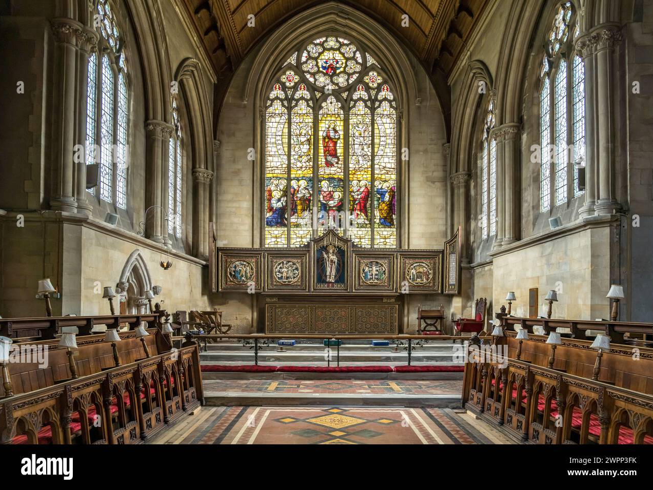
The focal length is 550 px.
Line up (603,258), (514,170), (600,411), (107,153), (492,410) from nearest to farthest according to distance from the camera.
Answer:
(600,411), (492,410), (603,258), (107,153), (514,170)

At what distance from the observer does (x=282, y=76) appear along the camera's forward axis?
888 inches

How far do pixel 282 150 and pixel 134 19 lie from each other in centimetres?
850

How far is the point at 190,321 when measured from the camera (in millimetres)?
16893

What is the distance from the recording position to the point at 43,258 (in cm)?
1008

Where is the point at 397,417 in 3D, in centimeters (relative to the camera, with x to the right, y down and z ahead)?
(100, 244, 776)

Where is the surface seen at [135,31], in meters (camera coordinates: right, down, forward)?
(-5.24, -5.84, 15.05)

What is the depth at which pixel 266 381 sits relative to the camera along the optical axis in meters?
10.7

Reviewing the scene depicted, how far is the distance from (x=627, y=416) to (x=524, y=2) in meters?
13.2

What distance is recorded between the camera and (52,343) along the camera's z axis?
6.71 metres

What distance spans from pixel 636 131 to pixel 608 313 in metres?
3.51

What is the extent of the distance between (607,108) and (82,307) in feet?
35.2

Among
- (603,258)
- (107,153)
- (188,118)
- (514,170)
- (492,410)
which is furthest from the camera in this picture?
(188,118)

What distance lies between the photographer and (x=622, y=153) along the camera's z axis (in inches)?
412

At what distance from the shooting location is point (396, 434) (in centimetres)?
682

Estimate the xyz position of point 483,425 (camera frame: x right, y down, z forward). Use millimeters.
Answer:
(2141, 2455, 7452)

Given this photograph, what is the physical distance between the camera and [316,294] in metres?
19.5

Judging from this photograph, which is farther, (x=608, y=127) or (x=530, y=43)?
(x=530, y=43)

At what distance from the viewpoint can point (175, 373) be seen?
7.77m

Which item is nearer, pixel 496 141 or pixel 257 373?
pixel 257 373

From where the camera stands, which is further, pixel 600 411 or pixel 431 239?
pixel 431 239

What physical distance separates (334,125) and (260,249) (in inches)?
255

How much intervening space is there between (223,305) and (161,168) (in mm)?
6372
